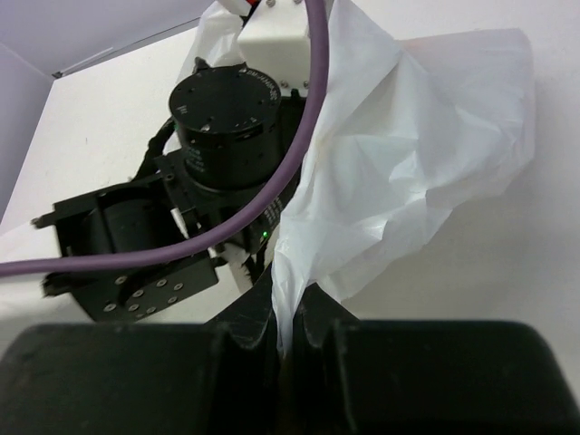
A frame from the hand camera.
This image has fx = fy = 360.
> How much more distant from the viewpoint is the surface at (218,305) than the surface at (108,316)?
~18.7cm.
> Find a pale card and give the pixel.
Not found.
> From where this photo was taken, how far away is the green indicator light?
~22.4cm.
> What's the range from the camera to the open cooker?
No open cooker in view.
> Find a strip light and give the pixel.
Strip light not visible.
